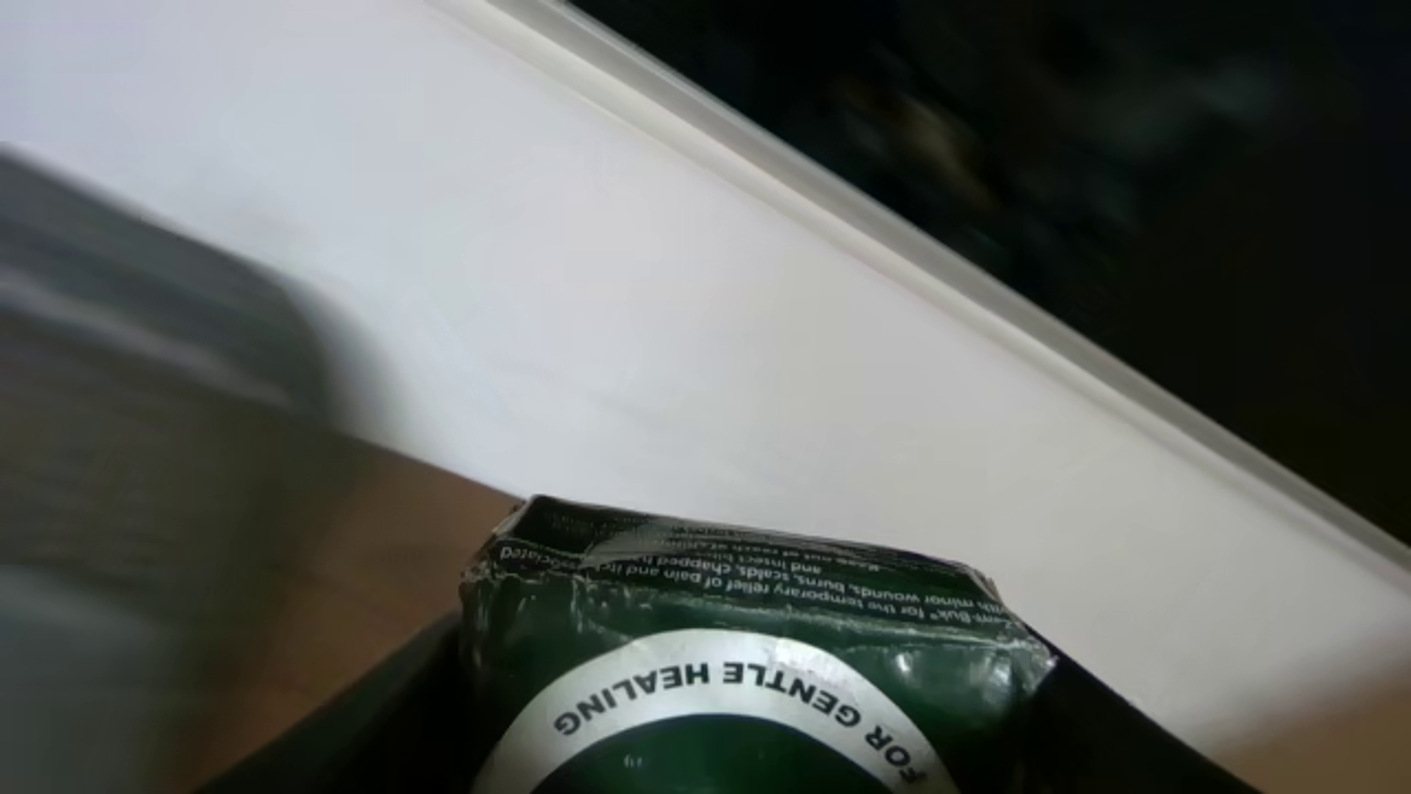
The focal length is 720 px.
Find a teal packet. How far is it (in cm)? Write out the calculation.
Position in the image: (702, 658)
Endpoints: (461, 645), (1043, 645)
Size in the image = 1043 - 461 = 582 px
Actual size ~ 6.1 cm
Distance = focal length * actual size / size in the image = 720 * 6.1 / 582 = 7.5 cm
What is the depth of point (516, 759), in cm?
7.2
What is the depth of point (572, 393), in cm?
56.4
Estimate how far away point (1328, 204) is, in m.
0.992
